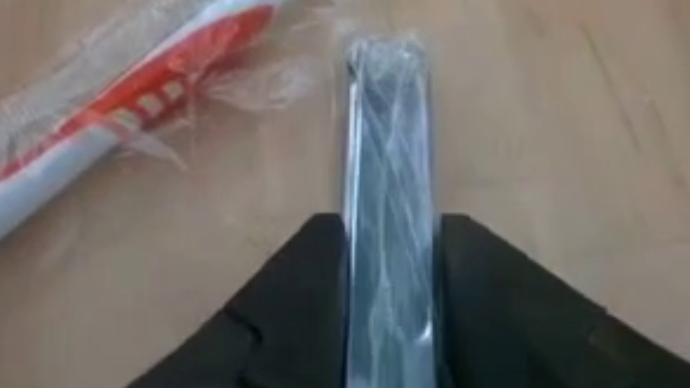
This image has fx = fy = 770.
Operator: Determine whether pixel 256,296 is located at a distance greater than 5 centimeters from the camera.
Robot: Yes
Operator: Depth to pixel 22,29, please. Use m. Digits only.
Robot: 0.139
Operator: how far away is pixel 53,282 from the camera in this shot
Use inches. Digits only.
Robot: 4.9
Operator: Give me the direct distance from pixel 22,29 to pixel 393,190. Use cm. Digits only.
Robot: 7.8
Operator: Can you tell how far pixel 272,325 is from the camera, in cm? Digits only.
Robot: 7.3
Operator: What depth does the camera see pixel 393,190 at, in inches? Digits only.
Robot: 4.3
